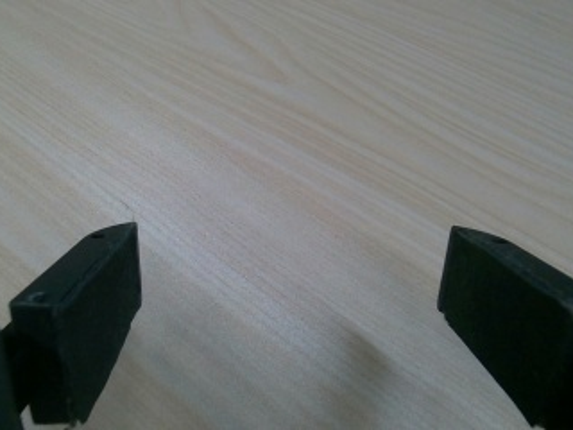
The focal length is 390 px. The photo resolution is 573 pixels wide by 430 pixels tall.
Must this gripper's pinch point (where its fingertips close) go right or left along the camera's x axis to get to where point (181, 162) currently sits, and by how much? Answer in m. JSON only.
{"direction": "left", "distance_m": 0.038}

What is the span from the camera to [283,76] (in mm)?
185

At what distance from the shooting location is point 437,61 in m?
0.217

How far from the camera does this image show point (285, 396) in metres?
0.108

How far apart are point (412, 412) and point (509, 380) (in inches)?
1.70

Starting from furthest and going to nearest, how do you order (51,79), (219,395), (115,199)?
1. (51,79)
2. (115,199)
3. (219,395)

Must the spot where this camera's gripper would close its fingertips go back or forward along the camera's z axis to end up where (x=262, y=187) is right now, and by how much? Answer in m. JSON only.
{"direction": "forward", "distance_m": 0.033}

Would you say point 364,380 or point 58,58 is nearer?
point 364,380

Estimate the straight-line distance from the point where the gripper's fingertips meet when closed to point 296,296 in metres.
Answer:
0.023

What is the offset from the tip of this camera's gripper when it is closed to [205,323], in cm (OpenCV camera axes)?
(-2.3, 2.6, 0.1)

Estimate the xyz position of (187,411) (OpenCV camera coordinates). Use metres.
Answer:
(-0.026, 0.052, 0.100)

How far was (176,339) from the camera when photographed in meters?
0.110

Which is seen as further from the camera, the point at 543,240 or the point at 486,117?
the point at 486,117

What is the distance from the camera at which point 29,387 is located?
58 mm

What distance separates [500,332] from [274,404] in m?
0.059

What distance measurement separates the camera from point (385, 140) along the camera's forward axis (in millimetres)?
174

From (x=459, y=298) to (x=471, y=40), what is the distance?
0.202m

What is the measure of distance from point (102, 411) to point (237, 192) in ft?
0.263

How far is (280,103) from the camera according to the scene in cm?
17.3

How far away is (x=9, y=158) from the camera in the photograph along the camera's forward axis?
5.10 inches

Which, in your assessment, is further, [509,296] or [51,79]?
[51,79]

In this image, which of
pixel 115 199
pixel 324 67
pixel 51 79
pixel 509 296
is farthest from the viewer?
pixel 324 67

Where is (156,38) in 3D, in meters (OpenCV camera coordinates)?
(-0.062, -0.085, 0.181)

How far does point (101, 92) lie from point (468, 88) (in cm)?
17.9

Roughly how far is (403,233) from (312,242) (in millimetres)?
36

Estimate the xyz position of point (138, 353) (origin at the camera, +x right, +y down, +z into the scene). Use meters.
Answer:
(-0.041, 0.039, 0.105)

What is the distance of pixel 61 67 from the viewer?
15.9 centimetres
